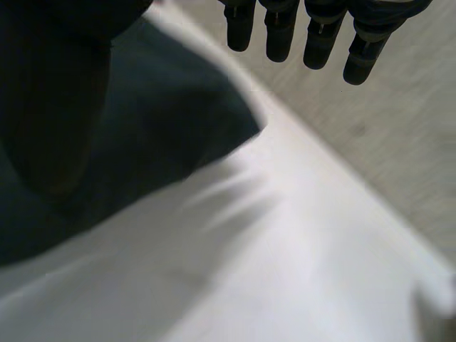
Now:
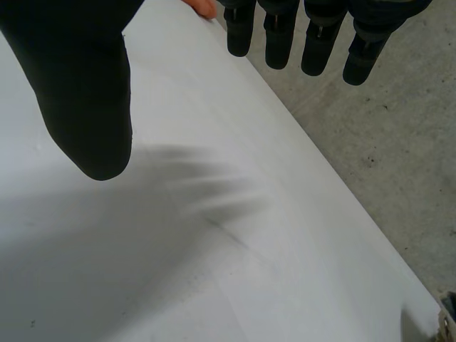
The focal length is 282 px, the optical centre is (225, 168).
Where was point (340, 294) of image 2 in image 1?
[344, 303]
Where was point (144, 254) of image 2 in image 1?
out of view
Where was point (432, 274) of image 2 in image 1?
[441, 236]
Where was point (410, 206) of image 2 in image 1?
[409, 169]
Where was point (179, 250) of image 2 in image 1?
[125, 332]
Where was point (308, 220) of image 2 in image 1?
[297, 220]
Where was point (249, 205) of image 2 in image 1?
[221, 229]
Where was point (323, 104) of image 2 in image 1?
[300, 76]
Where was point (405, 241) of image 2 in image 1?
[409, 206]
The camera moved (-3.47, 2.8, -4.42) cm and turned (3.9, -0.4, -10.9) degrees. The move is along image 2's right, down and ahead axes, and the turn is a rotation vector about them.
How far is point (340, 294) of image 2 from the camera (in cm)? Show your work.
Match in image 1: (344, 303)
Lens distortion: small
With the camera's turn undone = (344, 303) rotated by (-3.9, 0.4, 10.9) degrees = (320, 349)
Shift in y = 349 - 294 = 55 px
Pixels from centre = 349 - 168 = 181 px
Depth = (focal length × move down - pixels from centre × move ahead) / shift = (282 × 2.8 - 181 × (-4.42)) / 55 = (789.6 - (-800.02)) / 55 = 1589.62 / 55 = 28.9 cm
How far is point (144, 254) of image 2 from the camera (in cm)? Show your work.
Match in image 1: out of view, so can't triangulate
Depth ≈ 15.7 cm
